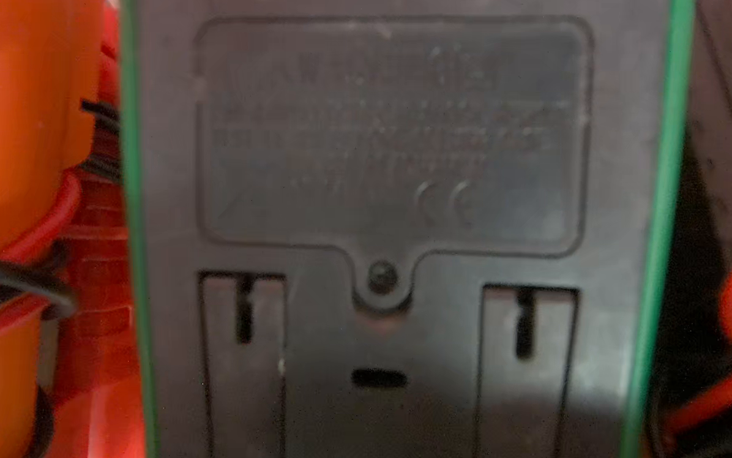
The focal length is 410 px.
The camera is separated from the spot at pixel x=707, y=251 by 7.0 cm.
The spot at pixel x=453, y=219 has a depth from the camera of 5.8 cm.
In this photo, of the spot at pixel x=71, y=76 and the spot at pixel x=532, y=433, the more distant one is the spot at pixel x=71, y=76.
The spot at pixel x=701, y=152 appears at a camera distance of 7.2 cm.
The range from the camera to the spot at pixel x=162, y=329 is 6.5 cm.
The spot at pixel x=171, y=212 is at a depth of 6.2 cm.
